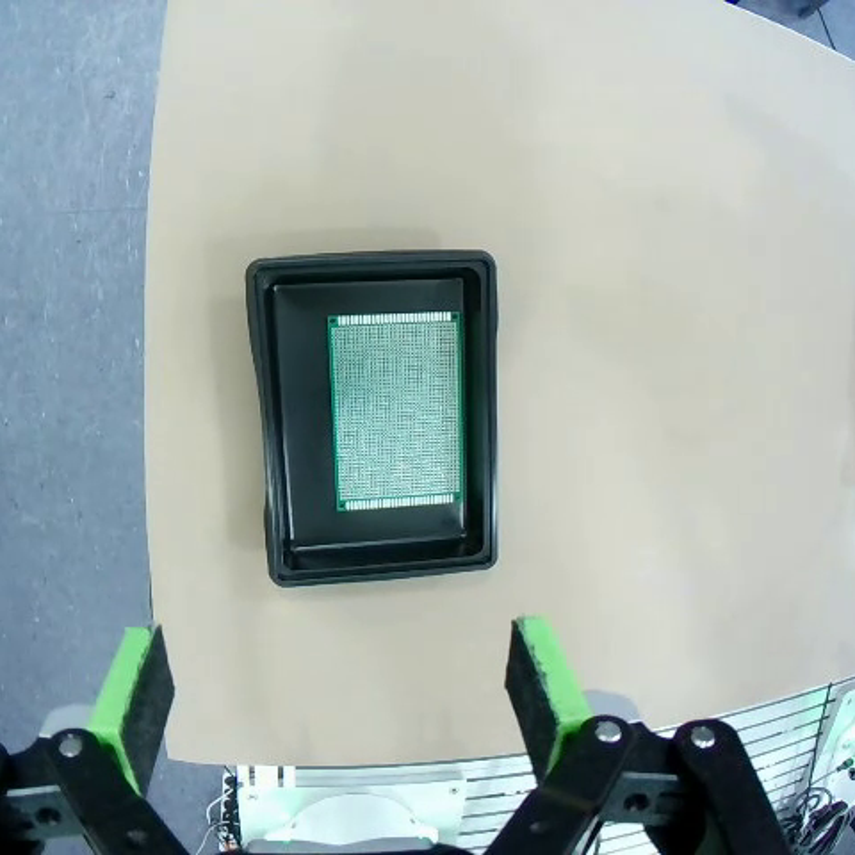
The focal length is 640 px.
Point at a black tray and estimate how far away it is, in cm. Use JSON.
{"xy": [321, 542], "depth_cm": 40.0}
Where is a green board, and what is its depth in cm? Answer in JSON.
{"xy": [396, 364], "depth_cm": 38.1}
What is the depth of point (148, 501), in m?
0.388
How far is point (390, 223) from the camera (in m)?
0.368
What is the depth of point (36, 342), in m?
1.202
